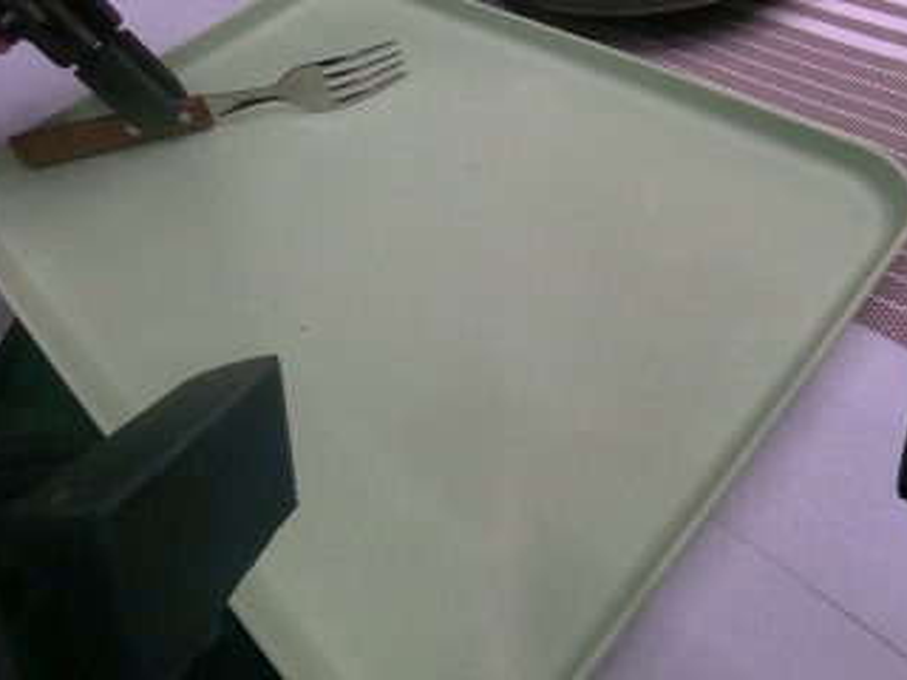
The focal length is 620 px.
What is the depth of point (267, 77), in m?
0.341
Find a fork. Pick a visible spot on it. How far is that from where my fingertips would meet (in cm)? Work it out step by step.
Where the fingertips would meet: pixel (586, 375), depth: about 11.2 cm
Fork: pixel (324, 86), depth: about 32.9 cm
Ahead = object depth - fingertip depth = 32.9 - 11.2 = 21.7 cm
Right of the fingertips: about -12.3 cm
Down from the fingertips: about -14.2 cm
Total distance = sqrt(ahead^2 + right^2 + down^2) = sqrt(21.7^2 + (-12.3)^2 + (-14.2)^2) = 28.7 cm
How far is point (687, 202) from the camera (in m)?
0.249
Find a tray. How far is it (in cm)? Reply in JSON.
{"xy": [548, 256], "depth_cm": 24.3}
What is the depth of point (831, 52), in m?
0.297
